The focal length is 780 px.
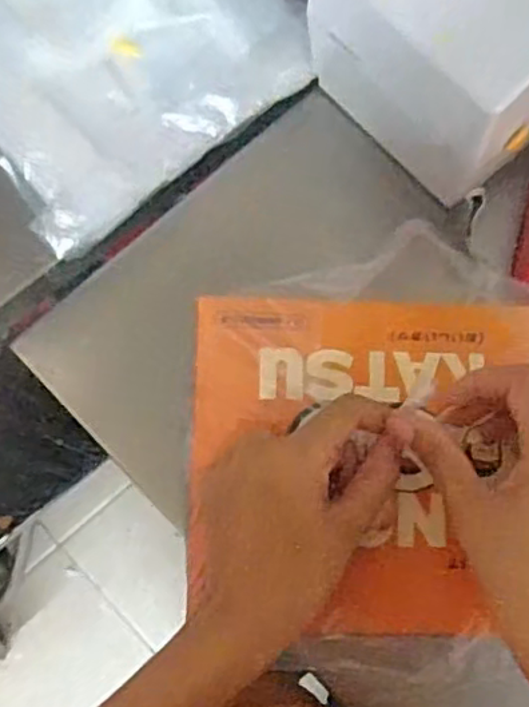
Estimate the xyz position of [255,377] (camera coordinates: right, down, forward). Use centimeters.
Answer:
(-0.3, 1.5, 40.3)

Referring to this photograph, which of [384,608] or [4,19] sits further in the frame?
[4,19]

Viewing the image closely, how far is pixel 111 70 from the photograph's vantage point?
66.9cm

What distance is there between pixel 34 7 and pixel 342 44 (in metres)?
0.259

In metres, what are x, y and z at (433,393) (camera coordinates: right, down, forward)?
(0.087, 0.022, 0.393)

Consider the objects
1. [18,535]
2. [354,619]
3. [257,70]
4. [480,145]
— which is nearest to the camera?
[354,619]

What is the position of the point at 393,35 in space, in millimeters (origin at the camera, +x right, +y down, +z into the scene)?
(86, -202, 540)

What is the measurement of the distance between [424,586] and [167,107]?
0.444 metres

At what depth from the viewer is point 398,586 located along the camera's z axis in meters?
0.374

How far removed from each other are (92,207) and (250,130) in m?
0.143

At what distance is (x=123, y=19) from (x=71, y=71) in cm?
6.0

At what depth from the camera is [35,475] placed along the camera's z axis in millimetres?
1226

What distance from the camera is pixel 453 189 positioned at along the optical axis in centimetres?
59.8

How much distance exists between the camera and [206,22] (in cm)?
67.4

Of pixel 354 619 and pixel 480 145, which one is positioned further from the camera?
pixel 480 145

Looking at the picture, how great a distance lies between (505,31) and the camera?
51.5 cm

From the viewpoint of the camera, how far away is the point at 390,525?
0.379 meters

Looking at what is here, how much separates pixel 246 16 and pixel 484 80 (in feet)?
0.775

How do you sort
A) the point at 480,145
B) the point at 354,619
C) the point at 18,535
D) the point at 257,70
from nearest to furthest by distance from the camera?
the point at 354,619 → the point at 480,145 → the point at 257,70 → the point at 18,535

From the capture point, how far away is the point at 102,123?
2.140 ft

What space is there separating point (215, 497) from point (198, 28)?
45.1cm

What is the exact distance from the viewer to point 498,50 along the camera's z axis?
1.691ft
